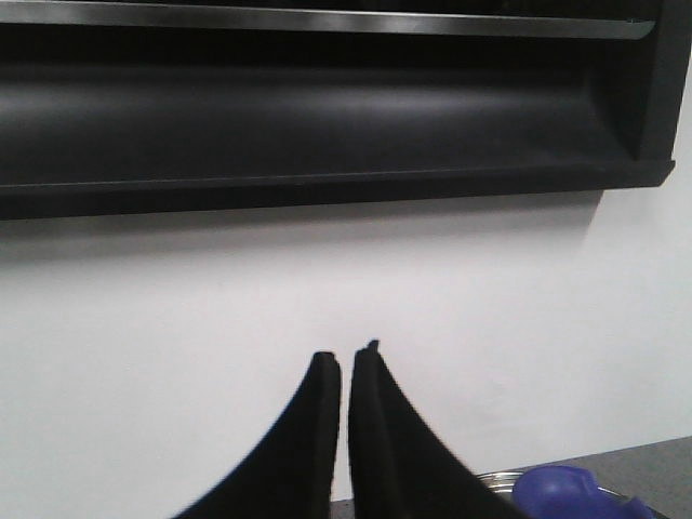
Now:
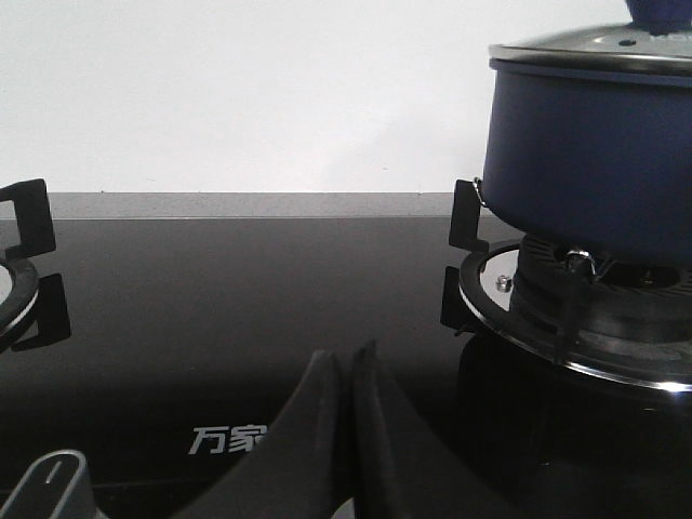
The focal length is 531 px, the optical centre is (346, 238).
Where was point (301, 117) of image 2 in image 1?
[207, 449]
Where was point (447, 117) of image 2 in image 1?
hidden
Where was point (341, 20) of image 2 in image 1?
[245, 349]
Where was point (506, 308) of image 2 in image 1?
out of view
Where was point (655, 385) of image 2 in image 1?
out of view
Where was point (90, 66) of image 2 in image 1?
out of view
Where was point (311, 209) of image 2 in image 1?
out of view
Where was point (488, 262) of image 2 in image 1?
out of view
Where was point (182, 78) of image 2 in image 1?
[64, 434]
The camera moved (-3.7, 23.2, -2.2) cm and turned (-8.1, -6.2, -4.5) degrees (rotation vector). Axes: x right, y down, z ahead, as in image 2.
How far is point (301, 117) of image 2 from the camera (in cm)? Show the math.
Match in image 1: (207, 449)
Lens distortion: small
With the camera's turn undone = (207, 449) rotated by (8.1, 6.2, 4.5) degrees = (259, 354)
Parallax in y = 354 − 117 = 237 px
Pixels from centre = 354 − 238 = 116 px
Depth = (focal length × move down − pixels from centre × move ahead) ÷ parallax = (531 × 23.2 − 116 × (-2.2)) ÷ 237 = (12319.2 − (-255.2)) ÷ 237 = 12574.4 ÷ 237 = 53.1 cm
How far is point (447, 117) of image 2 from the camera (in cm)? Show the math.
Match in image 1: hidden, so can't triangulate
Estimated depth ≈ 55.2 cm
